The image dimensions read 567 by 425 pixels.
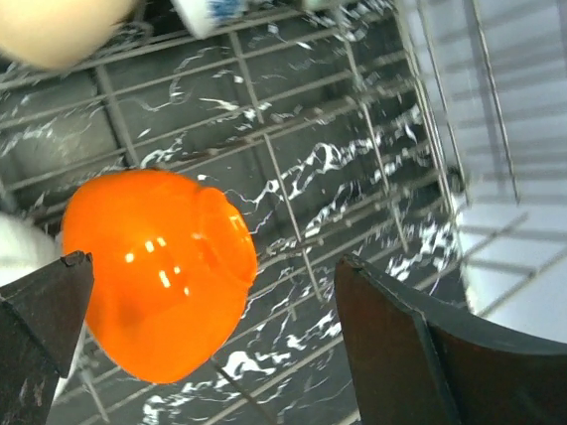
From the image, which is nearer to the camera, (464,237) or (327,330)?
(327,330)

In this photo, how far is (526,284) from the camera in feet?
1.456

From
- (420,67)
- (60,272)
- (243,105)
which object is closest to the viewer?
(60,272)

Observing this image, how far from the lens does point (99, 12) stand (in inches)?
8.06

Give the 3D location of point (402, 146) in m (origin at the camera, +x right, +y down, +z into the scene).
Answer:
(0.122, -0.068, 0.462)

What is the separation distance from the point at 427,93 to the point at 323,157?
0.139m

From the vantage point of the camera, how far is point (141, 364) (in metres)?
0.192

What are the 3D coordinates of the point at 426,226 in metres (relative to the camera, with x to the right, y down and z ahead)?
(0.153, 0.016, 0.487)

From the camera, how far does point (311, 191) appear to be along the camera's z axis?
1.355 feet

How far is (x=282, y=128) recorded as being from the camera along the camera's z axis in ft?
1.287

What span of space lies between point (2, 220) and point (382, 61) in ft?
1.213

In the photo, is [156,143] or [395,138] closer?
[156,143]

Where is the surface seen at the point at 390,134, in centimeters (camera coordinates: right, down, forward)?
(10.8, -7.9, 45.3)

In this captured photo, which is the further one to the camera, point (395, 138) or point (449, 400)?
point (395, 138)

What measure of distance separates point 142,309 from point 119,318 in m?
0.011

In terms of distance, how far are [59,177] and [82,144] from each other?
0.030 meters

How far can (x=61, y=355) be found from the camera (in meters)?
0.115

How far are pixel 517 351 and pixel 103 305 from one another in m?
0.163

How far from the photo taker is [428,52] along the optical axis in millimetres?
454

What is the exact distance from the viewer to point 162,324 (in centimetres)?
18.8

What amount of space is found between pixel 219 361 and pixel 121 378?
8.6 centimetres

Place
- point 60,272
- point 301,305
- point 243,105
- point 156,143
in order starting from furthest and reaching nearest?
point 301,305, point 243,105, point 156,143, point 60,272

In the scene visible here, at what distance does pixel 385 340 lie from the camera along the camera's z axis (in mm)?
105
